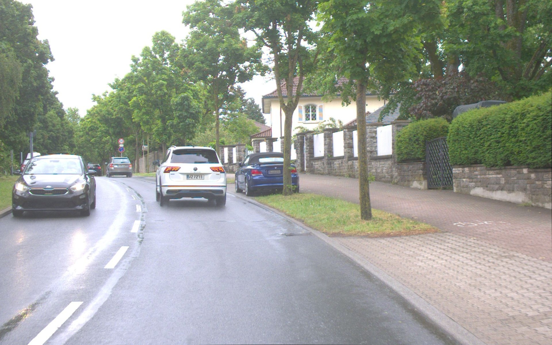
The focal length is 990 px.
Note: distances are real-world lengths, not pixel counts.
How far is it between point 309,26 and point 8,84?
53.0 feet

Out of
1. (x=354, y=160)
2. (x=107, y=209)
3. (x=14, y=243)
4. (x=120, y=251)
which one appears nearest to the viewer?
(x=120, y=251)

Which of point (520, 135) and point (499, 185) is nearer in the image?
point (520, 135)

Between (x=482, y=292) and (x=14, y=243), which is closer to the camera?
(x=482, y=292)

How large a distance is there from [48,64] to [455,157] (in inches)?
1252

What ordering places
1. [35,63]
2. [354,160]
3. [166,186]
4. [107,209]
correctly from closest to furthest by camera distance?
[107,209], [166,186], [354,160], [35,63]

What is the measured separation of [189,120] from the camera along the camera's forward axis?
5587 cm

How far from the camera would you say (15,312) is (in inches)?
371

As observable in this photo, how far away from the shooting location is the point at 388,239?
1607 cm

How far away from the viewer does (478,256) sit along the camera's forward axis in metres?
12.9

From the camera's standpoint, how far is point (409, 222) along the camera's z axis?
17508 mm

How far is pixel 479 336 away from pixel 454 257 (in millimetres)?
5201

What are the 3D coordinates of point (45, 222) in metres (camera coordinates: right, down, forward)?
(-4.70, 1.10, 20.27)

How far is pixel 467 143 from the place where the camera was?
87.4 feet

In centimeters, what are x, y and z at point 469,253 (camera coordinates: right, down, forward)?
(265, 114, 1334)

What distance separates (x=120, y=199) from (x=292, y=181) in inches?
199

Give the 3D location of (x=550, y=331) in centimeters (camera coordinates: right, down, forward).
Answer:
(225, 131, 801)

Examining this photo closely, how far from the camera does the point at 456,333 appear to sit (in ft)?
26.9

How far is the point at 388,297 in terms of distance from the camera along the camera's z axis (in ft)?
33.9

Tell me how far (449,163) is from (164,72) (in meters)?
36.3

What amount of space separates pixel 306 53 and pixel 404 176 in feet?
21.7

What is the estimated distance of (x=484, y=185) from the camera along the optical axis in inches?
1023

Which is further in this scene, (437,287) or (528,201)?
(528,201)
